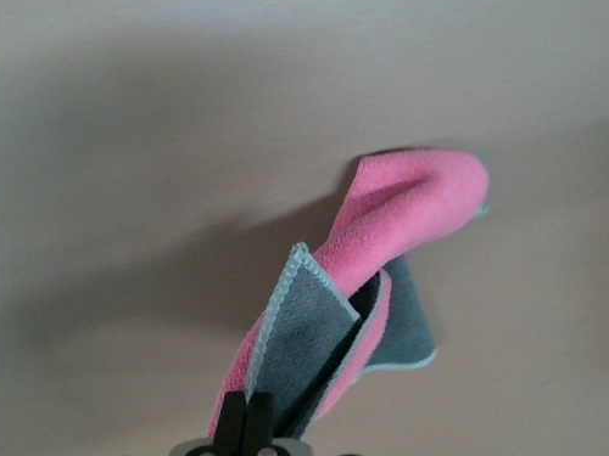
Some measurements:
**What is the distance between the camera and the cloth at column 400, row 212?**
around 25.2cm

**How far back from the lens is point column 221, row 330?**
around 29.2cm

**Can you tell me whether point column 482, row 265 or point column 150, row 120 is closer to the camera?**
point column 150, row 120

